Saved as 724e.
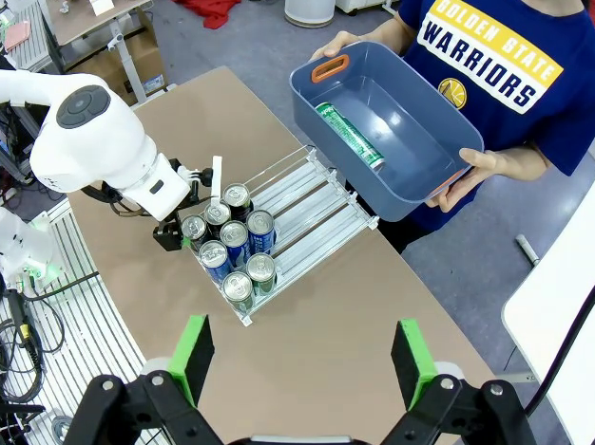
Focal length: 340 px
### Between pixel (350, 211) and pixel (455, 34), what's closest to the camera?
pixel (455, 34)

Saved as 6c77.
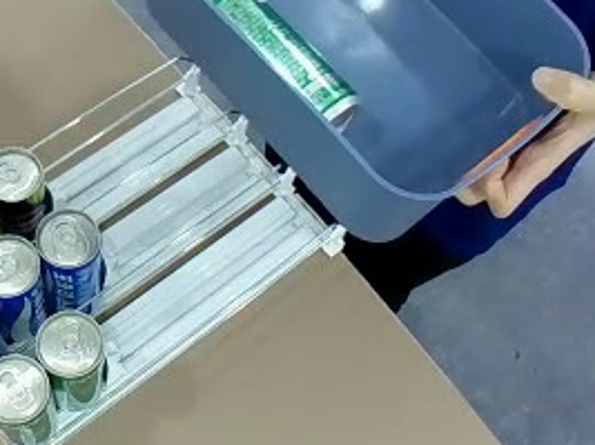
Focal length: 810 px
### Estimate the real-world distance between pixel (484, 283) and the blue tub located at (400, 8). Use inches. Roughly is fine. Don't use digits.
fifty-four inches

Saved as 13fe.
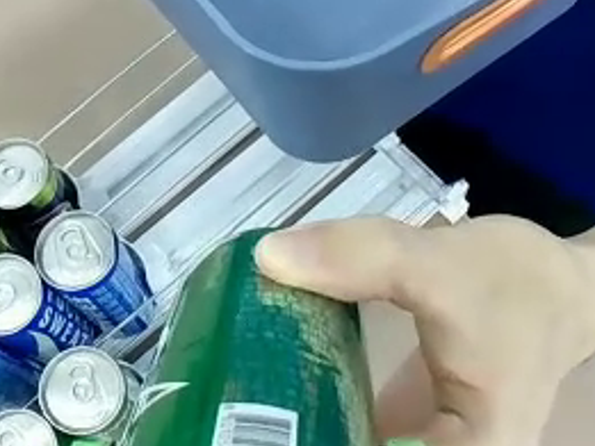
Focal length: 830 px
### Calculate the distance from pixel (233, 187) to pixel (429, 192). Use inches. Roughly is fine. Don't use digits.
six inches

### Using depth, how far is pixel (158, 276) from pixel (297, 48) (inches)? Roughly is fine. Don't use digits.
eleven inches

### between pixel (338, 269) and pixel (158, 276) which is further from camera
pixel (158, 276)

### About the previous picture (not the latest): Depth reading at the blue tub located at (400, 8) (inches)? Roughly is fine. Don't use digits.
twenty-five inches

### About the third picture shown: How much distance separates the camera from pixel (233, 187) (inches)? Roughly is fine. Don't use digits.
twenty-five inches

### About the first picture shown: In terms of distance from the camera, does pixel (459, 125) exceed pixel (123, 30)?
no

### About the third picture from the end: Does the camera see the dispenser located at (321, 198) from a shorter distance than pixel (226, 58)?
yes

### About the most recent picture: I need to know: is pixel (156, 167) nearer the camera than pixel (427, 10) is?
no

